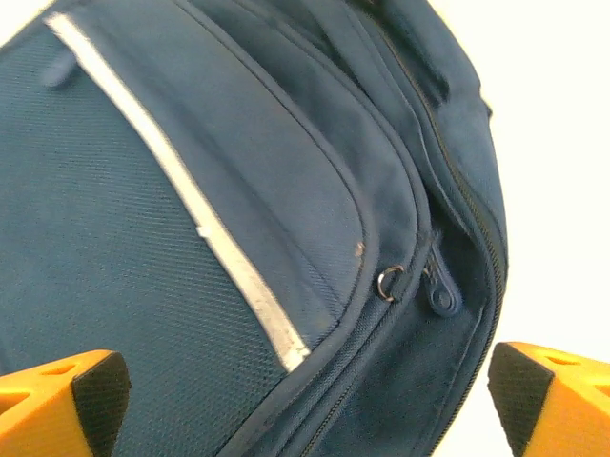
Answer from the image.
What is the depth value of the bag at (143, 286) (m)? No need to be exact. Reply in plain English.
Depth: 0.14 m.
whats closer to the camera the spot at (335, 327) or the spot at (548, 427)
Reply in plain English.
The spot at (548, 427), it seems.
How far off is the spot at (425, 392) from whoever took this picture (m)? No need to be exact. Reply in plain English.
Estimated at 0.14 m.
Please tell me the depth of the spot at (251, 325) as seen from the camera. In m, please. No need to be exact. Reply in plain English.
0.12 m, roughly.
